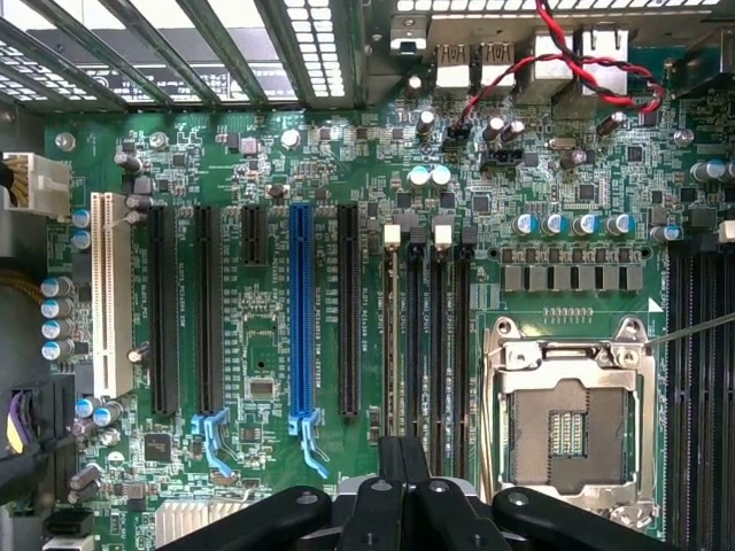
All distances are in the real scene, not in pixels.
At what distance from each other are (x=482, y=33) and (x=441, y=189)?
62 millimetres

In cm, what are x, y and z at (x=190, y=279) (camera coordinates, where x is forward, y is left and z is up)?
(20.1, 7.9, 0.1)

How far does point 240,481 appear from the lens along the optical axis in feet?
0.665

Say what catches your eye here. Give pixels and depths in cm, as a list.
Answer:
- square metal CPU socket [569,419]: 19.7 cm

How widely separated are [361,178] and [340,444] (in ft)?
0.390

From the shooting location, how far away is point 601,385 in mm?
195

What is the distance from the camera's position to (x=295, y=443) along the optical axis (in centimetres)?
20.2

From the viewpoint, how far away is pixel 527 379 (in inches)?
7.67

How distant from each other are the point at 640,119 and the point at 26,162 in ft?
0.838

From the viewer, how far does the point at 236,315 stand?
0.201 meters

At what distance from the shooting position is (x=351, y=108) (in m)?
0.199

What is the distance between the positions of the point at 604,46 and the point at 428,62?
67 millimetres

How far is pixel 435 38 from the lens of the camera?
6.87 inches

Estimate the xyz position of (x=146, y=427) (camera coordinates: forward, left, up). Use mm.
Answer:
(203, 100, -67)

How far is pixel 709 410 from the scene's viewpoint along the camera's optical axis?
196 millimetres
